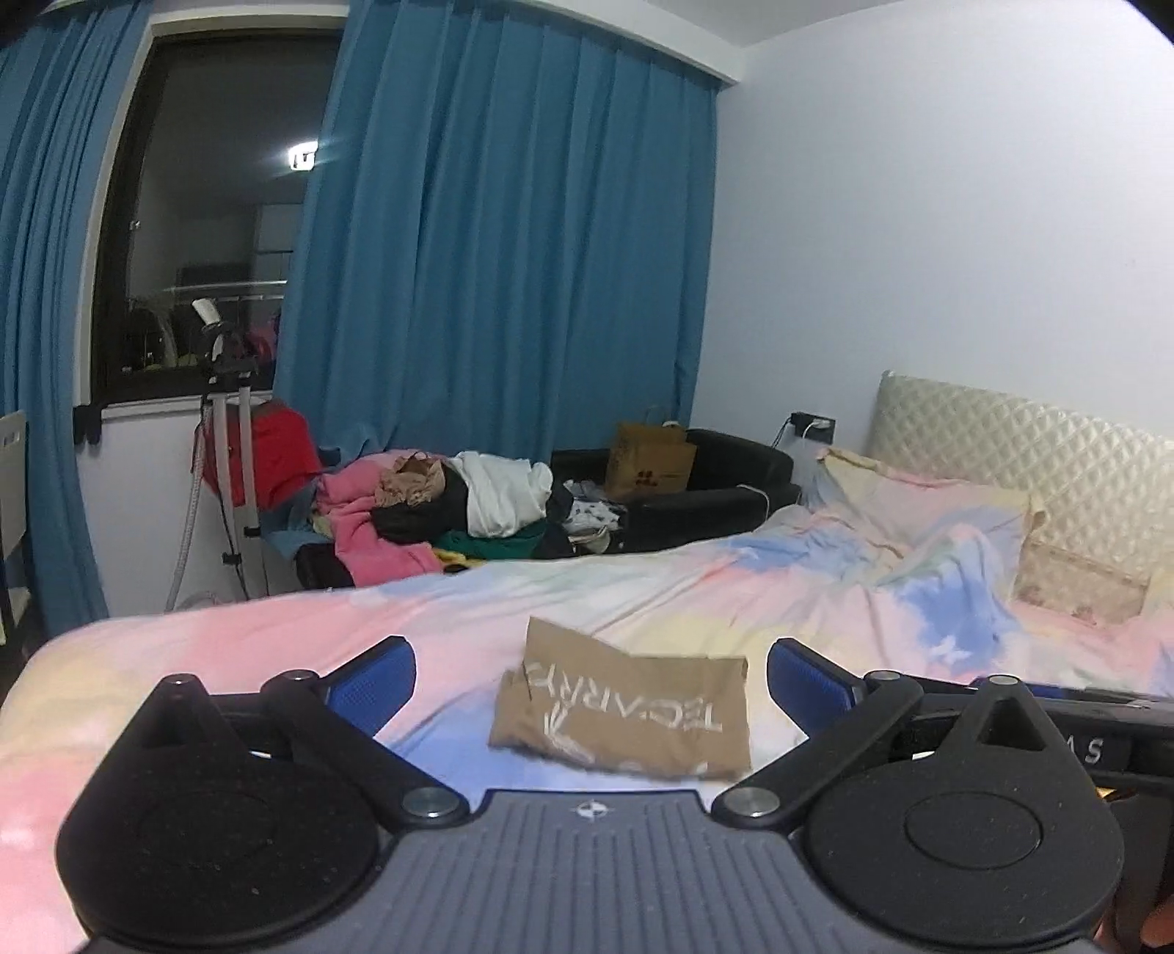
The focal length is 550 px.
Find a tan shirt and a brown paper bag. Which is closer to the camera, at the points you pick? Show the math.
Tan shirt: pixel (624, 716), depth ≈ 60.1 cm
Brown paper bag: pixel (650, 461), depth ≈ 201.1 cm
Depths: 60.1 < 201.1
Answer: tan shirt
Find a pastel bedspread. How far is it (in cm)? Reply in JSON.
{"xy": [219, 646], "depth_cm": 59.9}
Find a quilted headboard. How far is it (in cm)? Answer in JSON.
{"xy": [1028, 470], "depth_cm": 111.6}
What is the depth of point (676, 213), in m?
2.044
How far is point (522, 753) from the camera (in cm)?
54.6
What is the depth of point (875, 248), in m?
1.489
